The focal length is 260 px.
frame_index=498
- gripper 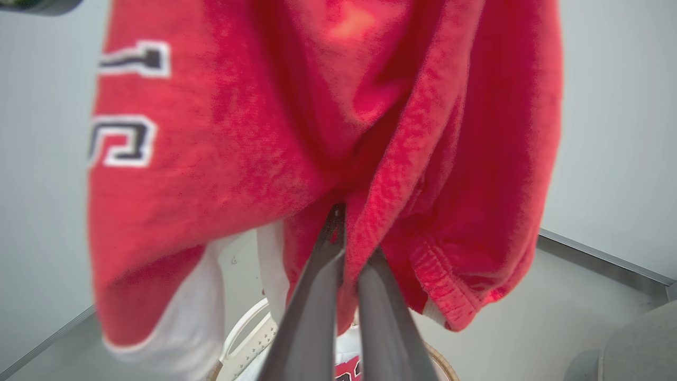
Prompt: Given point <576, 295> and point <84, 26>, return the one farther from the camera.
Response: point <576, 295>

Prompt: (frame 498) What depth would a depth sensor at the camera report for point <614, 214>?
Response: 47.4 cm

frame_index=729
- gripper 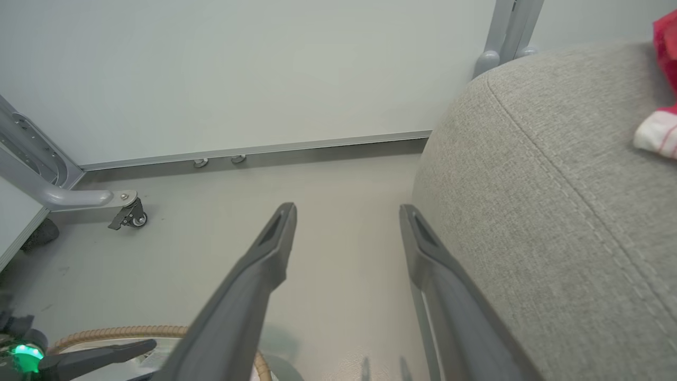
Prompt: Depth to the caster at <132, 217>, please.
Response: 54.2 cm

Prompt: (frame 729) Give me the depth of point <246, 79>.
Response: 47.5 cm

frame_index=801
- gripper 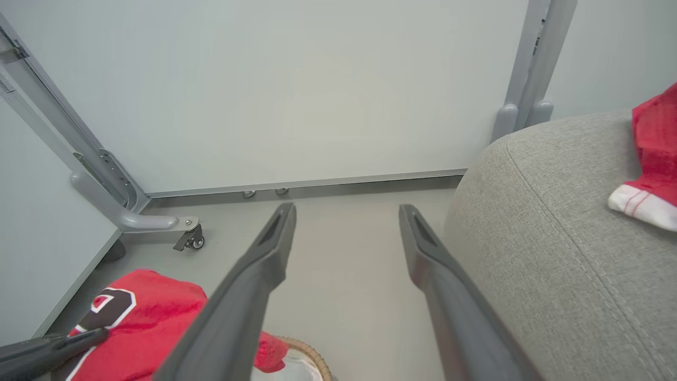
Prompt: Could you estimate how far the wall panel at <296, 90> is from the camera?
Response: 52.1 cm

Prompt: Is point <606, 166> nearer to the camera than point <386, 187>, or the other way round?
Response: point <606, 166>

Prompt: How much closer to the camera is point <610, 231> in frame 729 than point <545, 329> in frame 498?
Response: 37.9 cm

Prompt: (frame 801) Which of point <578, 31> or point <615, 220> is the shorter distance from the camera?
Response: point <615, 220>

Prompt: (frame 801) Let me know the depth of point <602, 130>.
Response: 23.3 cm

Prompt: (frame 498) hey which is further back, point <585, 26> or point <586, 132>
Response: point <586, 132>

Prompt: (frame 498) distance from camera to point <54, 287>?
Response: 40.3 cm

